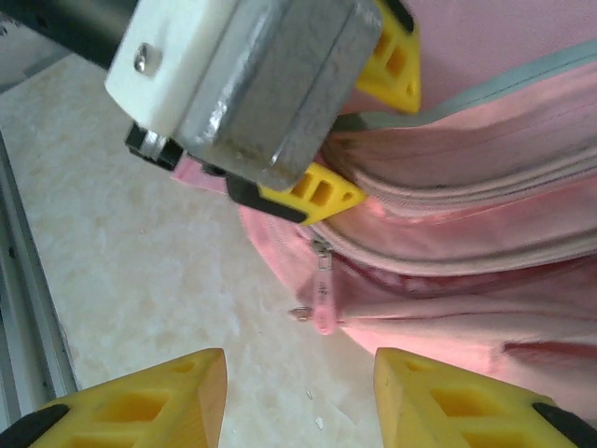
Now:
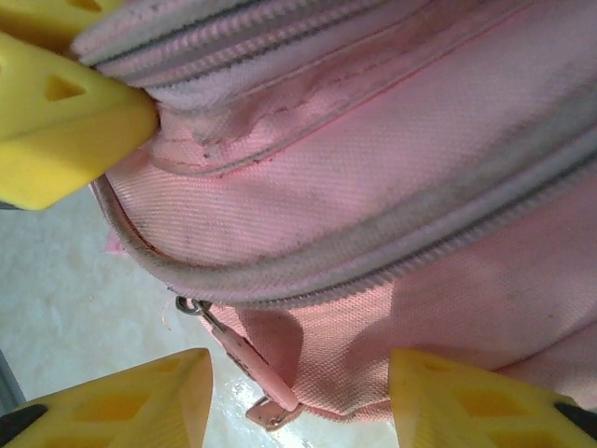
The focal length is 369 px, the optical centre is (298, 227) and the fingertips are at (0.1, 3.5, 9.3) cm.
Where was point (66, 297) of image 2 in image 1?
[117, 224]
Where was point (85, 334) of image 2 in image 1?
[127, 258]
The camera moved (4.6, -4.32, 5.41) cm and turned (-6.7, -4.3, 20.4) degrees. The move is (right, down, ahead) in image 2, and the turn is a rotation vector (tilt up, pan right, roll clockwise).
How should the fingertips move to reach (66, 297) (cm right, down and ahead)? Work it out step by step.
Same point in image 1: (117, 224)
Lens distortion: small
With the camera's turn undone = (117, 224) rotated by (6.7, 4.3, -20.4) degrees = (152, 239)
Shift in x = 152 - 66 = 86 px
Pixels from centre = 152 - 298 = -146 px
Depth = (focal length × move right - pixels from centre × move ahead) / shift = (369 × 4.6 - (-146) × 5.41) / 86 = (1697.4 - (-789.86)) / 86 = 2487.26 / 86 = 28.9 cm
Right of the camera ≈ -18.4 cm
Down from the camera ≈ 5.5 cm
From the fingertips = (right, down, depth) - fingertips = (-18.4, 5.5, 28.9) - (0.1, 3.5, 9.3) = (-18.5, 2.0, 19.6) cm
If I closed now, would that point be between the fingertips? no
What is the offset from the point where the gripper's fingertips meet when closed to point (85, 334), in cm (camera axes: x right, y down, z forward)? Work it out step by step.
Same point in image 1: (127, 258)
Lens distortion: small
With the camera's turn undone = (127, 258) rotated by (6.7, 4.3, -20.4) degrees = (174, 266)
Shift in x = 174 - 85 = 89 px
Pixels from centre = 174 - 298 = -124 px
Depth = (focal length × move right - pixels from centre × move ahead) / shift = (369 × 4.6 - (-124) × 5.41) / 89 = (1697.4 - (-670.84)) / 89 = 2368.24 / 89 = 26.6 cm
Right of the camera ≈ -15.6 cm
Down from the camera ≈ 7.8 cm
From the fingertips = (right, down, depth) - fingertips = (-15.6, 7.8, 26.6) - (0.1, 3.5, 9.3) = (-15.7, 4.3, 17.3) cm
If I closed now, would that point be between the fingertips? no
